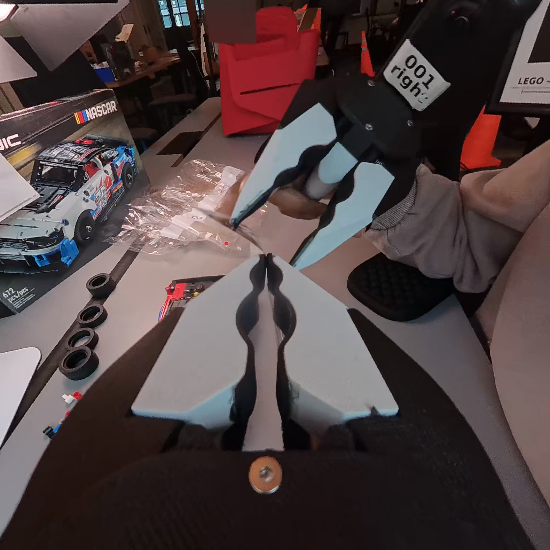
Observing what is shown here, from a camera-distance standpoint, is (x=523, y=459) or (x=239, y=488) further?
(x=523, y=459)

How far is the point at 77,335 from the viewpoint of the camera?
0.420 meters

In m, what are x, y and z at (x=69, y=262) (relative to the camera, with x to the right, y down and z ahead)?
(-0.404, -0.023, 0.539)

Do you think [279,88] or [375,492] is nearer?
[375,492]

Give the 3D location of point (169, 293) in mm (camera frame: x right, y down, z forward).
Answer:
(-162, 29, 422)

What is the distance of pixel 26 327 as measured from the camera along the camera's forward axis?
1.486 feet

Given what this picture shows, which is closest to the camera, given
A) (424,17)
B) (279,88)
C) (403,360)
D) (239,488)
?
(239,488)

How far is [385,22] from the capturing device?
5.037 m

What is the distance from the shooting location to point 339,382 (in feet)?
0.232

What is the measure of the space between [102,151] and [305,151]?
55.3 cm

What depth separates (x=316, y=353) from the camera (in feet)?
0.259

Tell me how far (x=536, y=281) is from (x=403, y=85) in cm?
23.6

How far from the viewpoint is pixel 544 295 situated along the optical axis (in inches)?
10.92

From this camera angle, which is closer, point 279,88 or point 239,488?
point 239,488

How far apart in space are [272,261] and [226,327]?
0.047m

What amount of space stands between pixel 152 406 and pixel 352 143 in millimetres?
199

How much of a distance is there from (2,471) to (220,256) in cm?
41.3

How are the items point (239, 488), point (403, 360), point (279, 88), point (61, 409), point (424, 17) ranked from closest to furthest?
point (239, 488)
point (403, 360)
point (424, 17)
point (61, 409)
point (279, 88)

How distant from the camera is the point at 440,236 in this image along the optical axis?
1.091 feet

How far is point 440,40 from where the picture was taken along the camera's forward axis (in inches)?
6.52

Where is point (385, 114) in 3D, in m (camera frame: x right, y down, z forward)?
(0.076, -0.110, 0.200)

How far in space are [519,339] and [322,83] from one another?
31.8 centimetres

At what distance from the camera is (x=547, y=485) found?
0.807 feet
